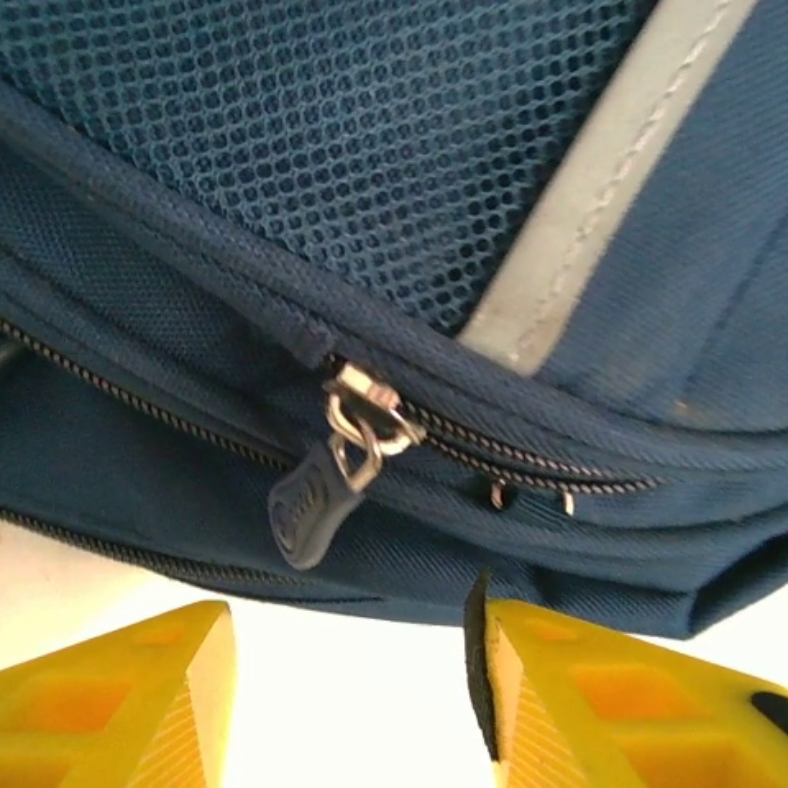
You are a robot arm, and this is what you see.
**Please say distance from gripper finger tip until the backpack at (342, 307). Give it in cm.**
about 4.8 cm

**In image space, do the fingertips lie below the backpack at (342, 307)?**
yes

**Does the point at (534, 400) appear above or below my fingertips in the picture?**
above

